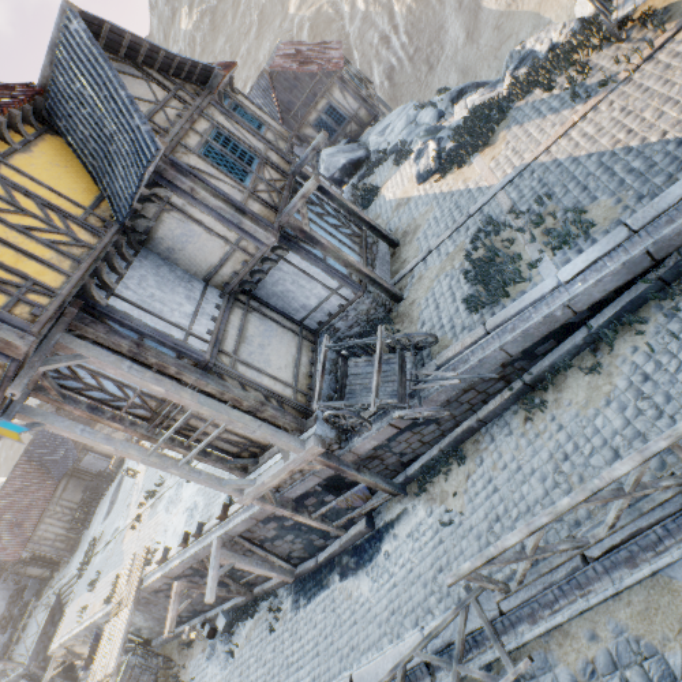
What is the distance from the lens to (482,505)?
31.9 ft

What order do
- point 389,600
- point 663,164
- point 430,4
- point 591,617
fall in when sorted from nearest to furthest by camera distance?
point 591,617, point 663,164, point 389,600, point 430,4

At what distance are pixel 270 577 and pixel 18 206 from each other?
553 inches

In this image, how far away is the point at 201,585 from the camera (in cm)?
1564

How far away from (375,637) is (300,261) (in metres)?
9.66

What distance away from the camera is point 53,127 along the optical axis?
996 cm

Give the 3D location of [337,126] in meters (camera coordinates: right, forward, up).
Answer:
(-0.19, 23.57, 12.04)

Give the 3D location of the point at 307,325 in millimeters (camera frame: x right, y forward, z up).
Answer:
(-1007, 13146, 516)

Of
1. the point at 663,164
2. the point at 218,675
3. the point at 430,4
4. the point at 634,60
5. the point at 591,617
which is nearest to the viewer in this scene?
the point at 591,617

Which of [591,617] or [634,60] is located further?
[634,60]

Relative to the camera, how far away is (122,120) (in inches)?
345

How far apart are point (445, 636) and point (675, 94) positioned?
401 inches

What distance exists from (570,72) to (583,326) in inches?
282

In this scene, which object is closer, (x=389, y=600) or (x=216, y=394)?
(x=216, y=394)

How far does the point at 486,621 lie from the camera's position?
6283mm

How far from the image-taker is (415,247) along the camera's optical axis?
13.1m

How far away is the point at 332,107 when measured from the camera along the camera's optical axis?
22.9 metres

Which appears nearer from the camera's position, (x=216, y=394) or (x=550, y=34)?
(x=216, y=394)

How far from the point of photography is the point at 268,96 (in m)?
24.2

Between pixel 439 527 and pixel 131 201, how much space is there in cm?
1015

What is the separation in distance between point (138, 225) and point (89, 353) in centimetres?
346

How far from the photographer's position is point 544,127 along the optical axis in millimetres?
10670

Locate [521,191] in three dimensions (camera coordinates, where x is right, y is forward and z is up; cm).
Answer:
(432, 1024, 360)
